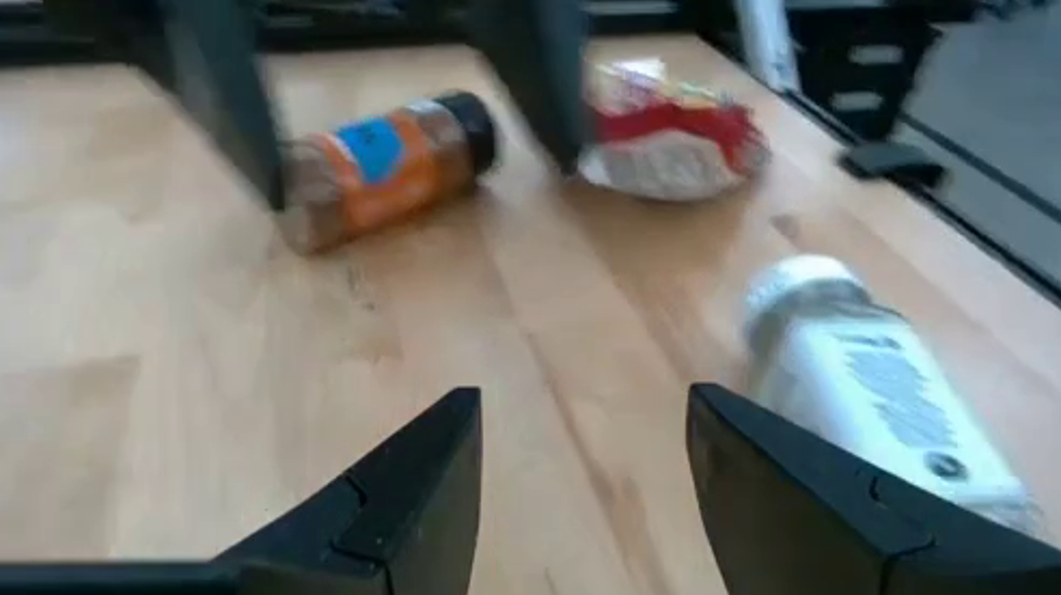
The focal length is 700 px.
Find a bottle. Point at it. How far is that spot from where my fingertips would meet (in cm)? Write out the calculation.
Where the fingertips would meet: pixel (579, 407), depth ≈ 11.0 cm
Bottle: pixel (376, 169), depth ≈ 29.0 cm
Ahead = object depth − fingertip depth = 29.0 − 11.0 = 18.0 cm
Right of the fingertips ≈ -6.7 cm
Down from the fingertips ≈ -6.7 cm
Total distance = √(ahead² + right² + down²) = √(18.0² + (-6.7)² + (-6.7)²) = 20.3 cm
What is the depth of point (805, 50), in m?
0.578
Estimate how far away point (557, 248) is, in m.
0.313
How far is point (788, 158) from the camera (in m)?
0.393
